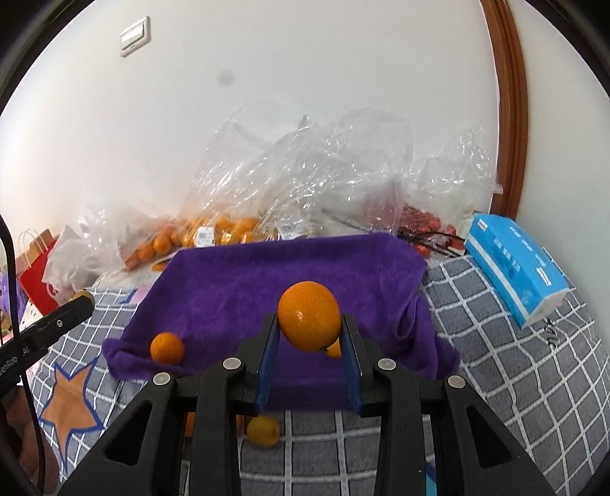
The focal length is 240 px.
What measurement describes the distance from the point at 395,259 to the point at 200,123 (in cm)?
41.9

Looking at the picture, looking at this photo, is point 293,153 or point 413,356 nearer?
point 413,356

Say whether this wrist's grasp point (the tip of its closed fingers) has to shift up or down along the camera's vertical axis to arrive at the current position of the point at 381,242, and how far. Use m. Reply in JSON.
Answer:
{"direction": "up", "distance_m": 0.059}

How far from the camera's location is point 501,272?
0.21 metres

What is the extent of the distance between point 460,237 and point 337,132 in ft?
0.84

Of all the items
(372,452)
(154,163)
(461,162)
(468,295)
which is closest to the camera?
(372,452)

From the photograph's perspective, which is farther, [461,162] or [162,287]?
[461,162]

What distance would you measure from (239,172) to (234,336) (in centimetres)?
26.8

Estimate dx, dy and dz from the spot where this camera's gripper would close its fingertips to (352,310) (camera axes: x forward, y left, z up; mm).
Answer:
(120, -46, -18)

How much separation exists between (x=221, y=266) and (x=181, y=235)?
0.16 metres

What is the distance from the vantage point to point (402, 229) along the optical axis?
335mm

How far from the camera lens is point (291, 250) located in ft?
1.06

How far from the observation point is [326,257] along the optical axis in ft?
1.05

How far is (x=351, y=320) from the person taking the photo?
4.20 inches

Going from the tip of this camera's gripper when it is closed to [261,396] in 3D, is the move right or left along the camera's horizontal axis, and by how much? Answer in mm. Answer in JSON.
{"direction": "left", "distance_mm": 17}

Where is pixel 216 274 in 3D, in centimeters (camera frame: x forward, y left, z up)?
(32.5, 13.5, -2.2)

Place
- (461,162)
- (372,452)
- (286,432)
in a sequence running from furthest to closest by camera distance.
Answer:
(461,162)
(286,432)
(372,452)

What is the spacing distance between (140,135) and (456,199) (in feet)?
2.13

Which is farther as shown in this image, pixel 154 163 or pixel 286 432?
pixel 154 163

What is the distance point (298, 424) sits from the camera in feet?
0.52

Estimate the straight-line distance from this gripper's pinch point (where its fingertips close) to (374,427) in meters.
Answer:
0.11

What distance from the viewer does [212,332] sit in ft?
0.80

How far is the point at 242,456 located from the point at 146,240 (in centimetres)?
42.1

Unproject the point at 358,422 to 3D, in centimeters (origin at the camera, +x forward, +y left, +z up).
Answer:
(15.4, -4.0, -13.1)

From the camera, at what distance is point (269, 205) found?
1.229 feet

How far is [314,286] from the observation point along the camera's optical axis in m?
0.12

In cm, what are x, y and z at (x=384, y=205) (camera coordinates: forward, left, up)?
(30.3, -10.2, 7.3)
